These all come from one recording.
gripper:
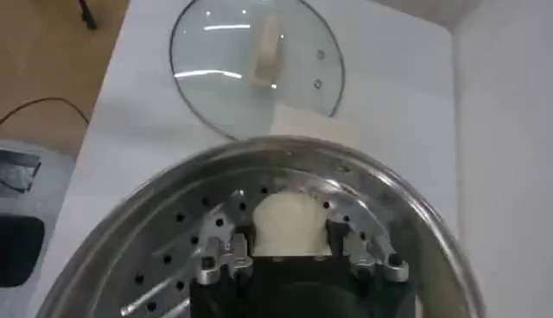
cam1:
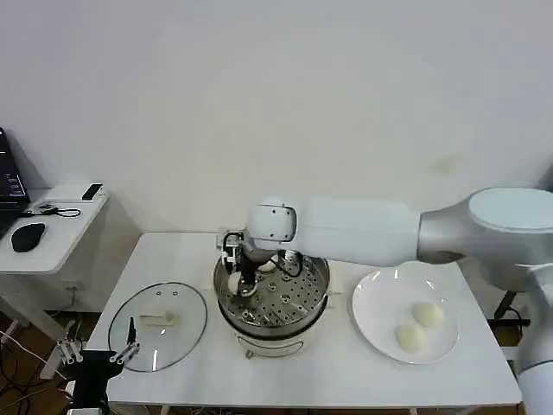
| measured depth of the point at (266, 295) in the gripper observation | 11.6 cm |
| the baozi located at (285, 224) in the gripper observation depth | 18.3 cm |
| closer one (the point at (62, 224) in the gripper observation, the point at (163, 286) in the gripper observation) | the point at (163, 286) in the gripper observation |
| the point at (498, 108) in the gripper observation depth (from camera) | 46.6 cm |
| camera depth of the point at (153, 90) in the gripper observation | 41.8 cm |
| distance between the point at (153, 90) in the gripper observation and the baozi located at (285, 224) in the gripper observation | 33.7 cm |
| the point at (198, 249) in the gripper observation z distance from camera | 23.5 cm |
